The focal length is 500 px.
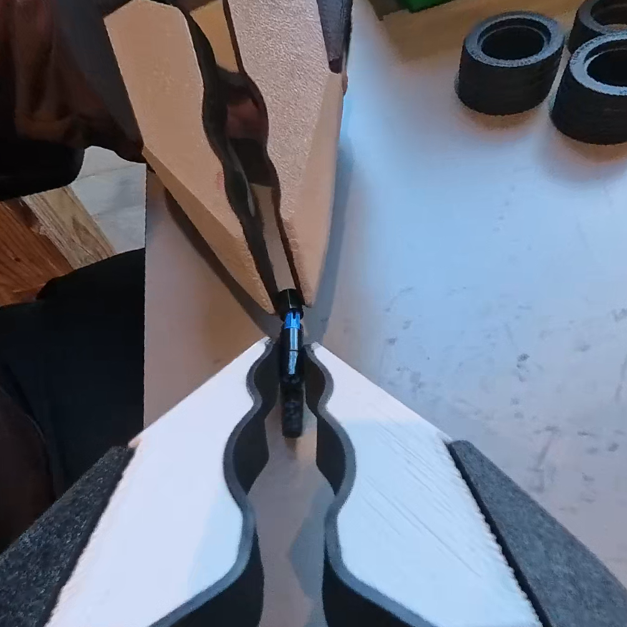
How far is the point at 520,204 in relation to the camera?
22.7 centimetres

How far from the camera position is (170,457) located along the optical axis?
88 mm

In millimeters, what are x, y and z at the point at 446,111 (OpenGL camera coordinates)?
(63, 94, -269)

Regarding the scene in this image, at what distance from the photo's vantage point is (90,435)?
288 millimetres

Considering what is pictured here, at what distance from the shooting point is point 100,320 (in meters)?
0.343

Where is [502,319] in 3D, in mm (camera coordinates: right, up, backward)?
(71, -5, -196)

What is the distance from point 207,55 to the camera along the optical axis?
0.167 m

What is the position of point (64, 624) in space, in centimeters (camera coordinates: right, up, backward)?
(-3.2, -4.0, -5.7)

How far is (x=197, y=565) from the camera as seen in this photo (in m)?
0.066

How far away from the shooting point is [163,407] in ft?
0.632

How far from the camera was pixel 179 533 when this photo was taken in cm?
7.2

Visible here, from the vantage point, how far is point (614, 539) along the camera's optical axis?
0.145m
